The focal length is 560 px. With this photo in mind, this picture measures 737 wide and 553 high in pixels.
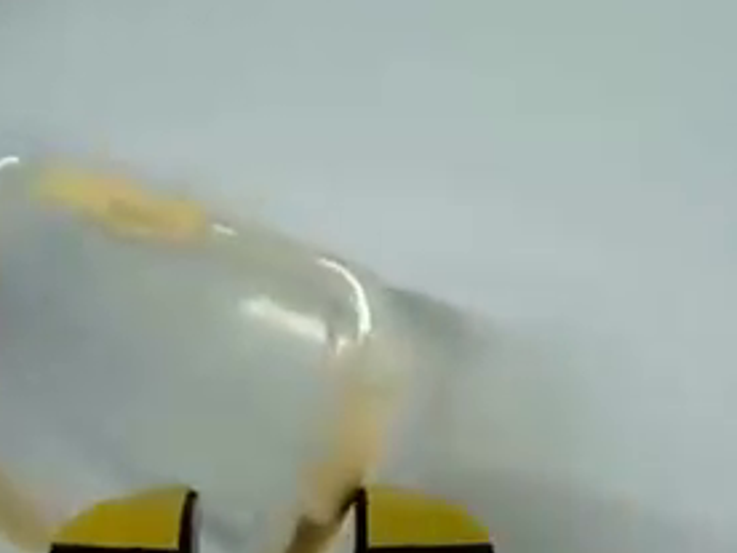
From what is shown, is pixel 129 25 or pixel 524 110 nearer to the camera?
pixel 524 110

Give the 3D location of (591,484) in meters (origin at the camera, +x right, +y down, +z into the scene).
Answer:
(0.075, 0.068, 0.167)

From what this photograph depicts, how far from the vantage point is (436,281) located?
0.639 feet

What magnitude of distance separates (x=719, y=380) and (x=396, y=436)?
11.2 centimetres

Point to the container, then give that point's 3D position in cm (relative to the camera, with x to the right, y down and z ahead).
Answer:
[161,353], at (-7.9, 3.1, 20.8)

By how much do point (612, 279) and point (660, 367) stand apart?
34 millimetres

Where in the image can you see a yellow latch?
[308, 546]

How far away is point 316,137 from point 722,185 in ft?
0.512

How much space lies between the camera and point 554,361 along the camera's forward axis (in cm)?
17.8

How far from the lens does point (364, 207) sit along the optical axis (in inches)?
8.17

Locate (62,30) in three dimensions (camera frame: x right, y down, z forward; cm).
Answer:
(-18.6, -15.2, 28.9)

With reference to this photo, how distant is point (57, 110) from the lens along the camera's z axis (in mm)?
274

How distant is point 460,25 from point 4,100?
287mm

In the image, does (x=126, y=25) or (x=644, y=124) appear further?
(x=126, y=25)

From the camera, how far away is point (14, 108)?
29.0cm

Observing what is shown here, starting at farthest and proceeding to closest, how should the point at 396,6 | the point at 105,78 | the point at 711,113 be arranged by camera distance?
the point at 105,78, the point at 396,6, the point at 711,113

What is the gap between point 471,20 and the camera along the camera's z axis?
206 mm

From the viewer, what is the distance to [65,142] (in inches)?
10.49

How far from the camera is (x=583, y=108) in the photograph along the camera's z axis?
0.187m
